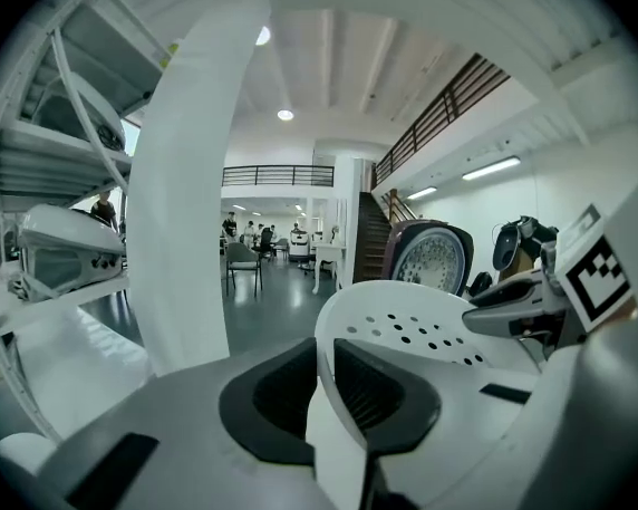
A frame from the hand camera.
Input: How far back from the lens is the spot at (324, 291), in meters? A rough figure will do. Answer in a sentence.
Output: That's 2.7 metres.
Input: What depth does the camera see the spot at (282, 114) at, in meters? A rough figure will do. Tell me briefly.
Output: Somewhere near 4.4 metres.
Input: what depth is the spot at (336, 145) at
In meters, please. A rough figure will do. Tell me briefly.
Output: Looks like 5.2 metres.
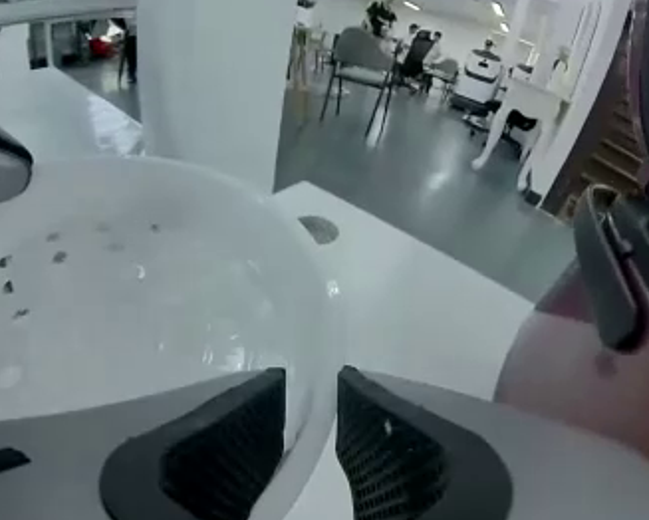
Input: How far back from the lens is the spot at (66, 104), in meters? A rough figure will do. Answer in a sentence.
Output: That's 0.9 metres.
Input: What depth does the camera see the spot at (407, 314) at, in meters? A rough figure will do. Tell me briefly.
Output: Somewhere near 0.3 metres.
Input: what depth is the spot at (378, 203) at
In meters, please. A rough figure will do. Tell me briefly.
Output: Looks like 1.6 metres.
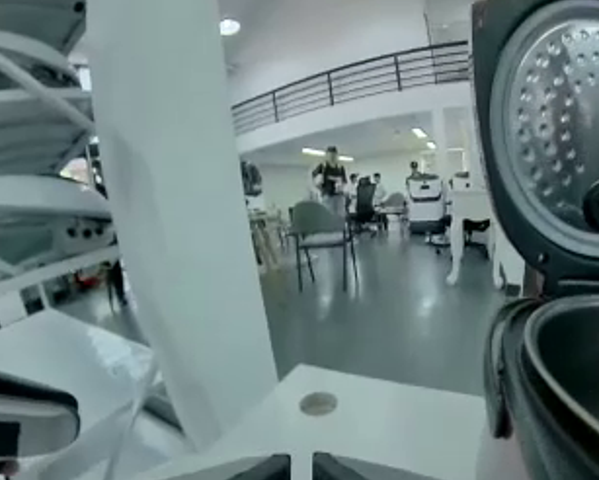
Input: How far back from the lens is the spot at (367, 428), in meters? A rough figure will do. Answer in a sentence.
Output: That's 0.3 metres.
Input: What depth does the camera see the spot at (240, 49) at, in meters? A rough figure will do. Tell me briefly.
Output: Somewhere near 6.2 metres.
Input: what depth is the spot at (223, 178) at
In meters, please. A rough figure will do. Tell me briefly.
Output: Looks like 0.7 metres.
